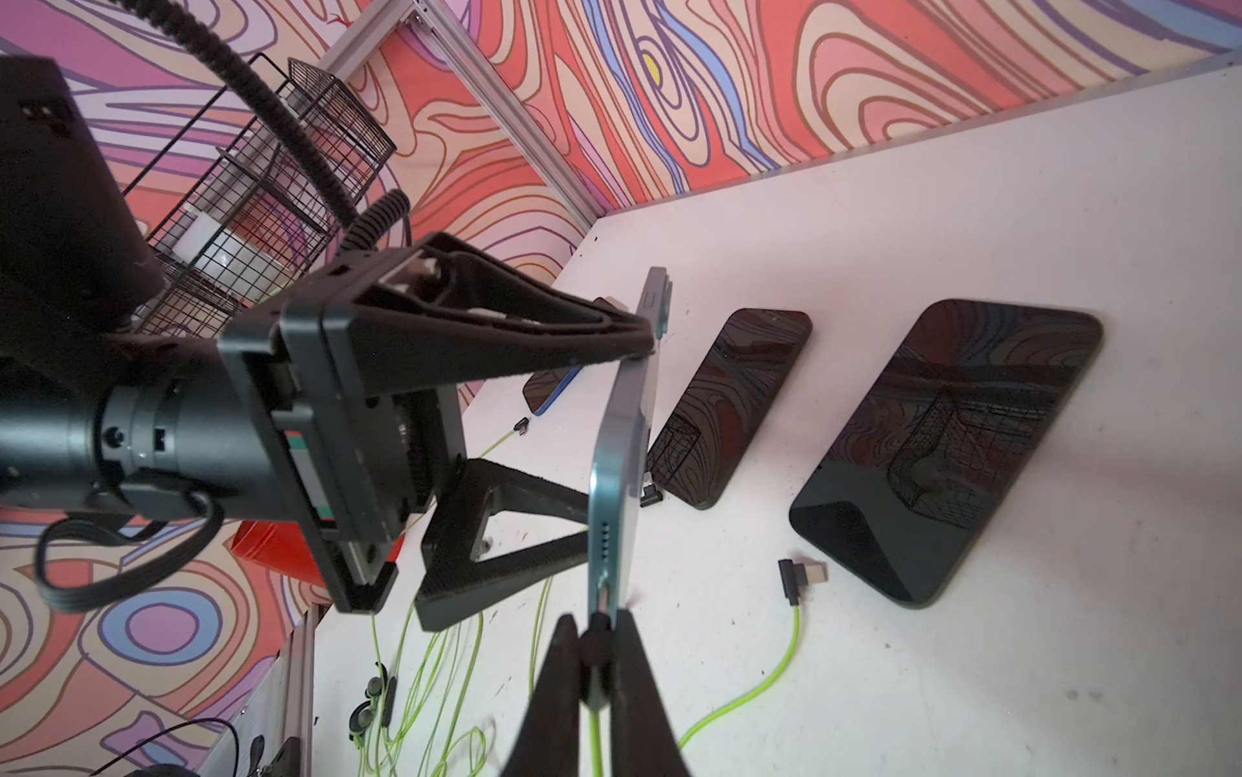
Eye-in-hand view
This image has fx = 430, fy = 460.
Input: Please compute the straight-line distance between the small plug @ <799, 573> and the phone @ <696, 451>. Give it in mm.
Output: Roughly 104 mm in a straight line.
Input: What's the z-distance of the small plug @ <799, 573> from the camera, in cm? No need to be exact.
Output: 22 cm or so.
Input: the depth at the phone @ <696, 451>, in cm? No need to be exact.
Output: Looks like 31 cm.
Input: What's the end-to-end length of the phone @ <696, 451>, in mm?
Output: I make the phone @ <696, 451> about 150 mm.
